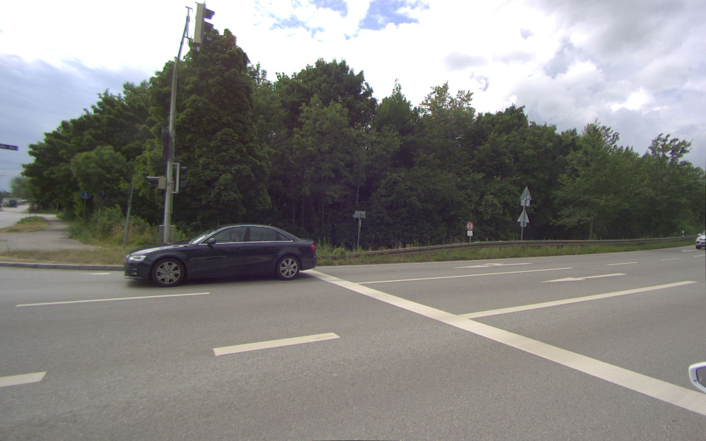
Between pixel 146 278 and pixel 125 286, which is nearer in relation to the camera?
pixel 125 286

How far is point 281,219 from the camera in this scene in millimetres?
27274

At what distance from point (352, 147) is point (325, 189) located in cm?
513

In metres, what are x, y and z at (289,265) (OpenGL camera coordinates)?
(-1.74, -1.07, -9.49)

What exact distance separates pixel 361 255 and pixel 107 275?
26.9 ft

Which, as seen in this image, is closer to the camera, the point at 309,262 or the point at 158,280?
the point at 158,280

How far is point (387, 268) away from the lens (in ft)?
39.1

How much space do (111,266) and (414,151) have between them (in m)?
28.0

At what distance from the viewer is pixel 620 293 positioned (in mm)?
8120

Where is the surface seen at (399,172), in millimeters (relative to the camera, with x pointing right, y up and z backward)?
(3472, 3827, -28538)

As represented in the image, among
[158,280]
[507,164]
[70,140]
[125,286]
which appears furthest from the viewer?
[507,164]

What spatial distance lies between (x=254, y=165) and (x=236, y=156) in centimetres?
118

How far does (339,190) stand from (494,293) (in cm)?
1996

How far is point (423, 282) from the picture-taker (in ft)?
29.2

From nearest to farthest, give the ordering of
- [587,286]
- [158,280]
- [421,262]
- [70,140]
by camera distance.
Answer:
[158,280] → [587,286] → [421,262] → [70,140]

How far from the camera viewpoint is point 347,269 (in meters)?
11.1

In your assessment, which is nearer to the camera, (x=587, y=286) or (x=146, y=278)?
(x=146, y=278)

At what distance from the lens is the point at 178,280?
8427 millimetres

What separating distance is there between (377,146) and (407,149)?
5.12 meters

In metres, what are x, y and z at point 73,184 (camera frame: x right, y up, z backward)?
(-22.41, 2.94, -28.74)

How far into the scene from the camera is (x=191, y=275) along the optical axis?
29.7ft

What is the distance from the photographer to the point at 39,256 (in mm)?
10463

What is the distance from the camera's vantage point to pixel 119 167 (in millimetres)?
25275
